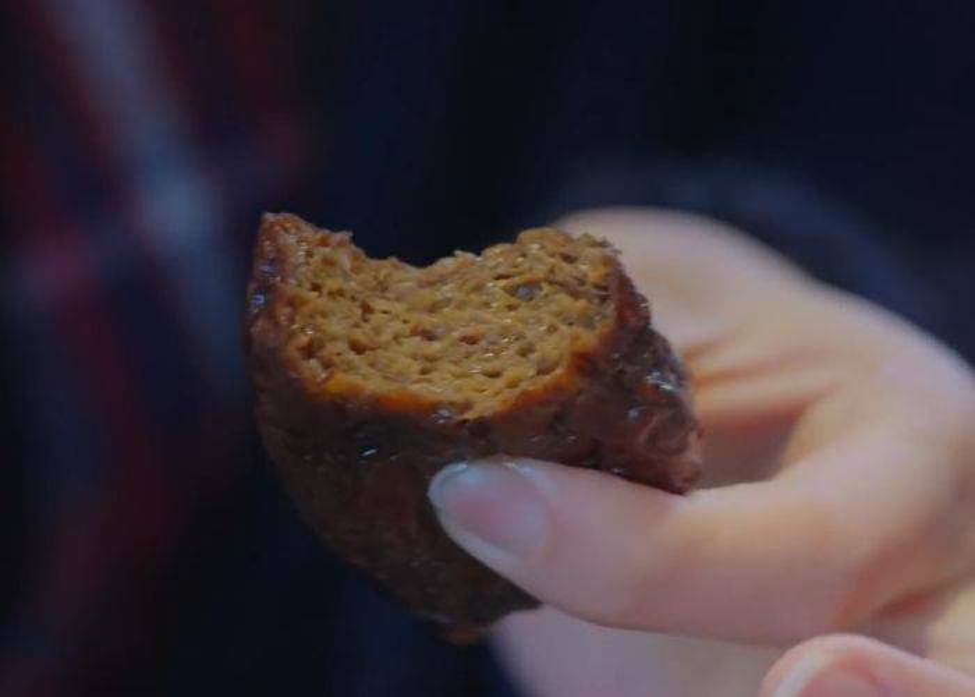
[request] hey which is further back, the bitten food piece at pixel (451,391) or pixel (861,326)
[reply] pixel (861,326)
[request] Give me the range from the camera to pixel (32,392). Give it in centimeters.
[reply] 23.9 centimeters
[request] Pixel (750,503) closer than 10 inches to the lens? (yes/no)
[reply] yes
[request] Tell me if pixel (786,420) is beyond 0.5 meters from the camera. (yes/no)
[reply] no
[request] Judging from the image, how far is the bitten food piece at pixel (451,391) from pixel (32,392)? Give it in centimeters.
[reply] 8.3 centimeters
